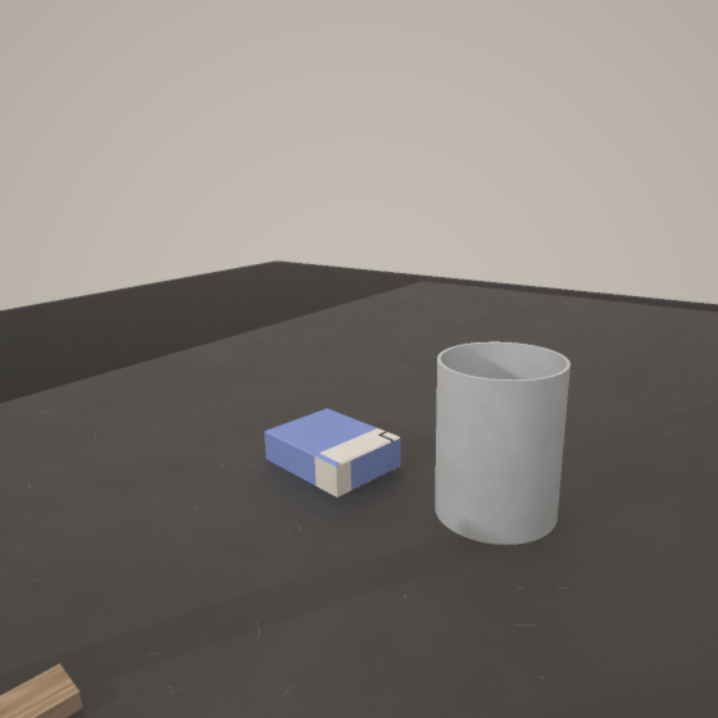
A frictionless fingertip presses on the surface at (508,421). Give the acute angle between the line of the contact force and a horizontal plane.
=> About 0°.
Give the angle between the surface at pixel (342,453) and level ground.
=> About 1°.
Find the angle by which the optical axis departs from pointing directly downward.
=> About 73°.
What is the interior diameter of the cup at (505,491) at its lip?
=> About 5.2 cm.
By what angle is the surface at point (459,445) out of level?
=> About 90°.
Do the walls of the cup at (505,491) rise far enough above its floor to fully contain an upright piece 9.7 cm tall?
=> No.
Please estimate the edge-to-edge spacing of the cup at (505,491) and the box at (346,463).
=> About 3.2 cm.
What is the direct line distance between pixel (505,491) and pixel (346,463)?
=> About 7.9 cm.
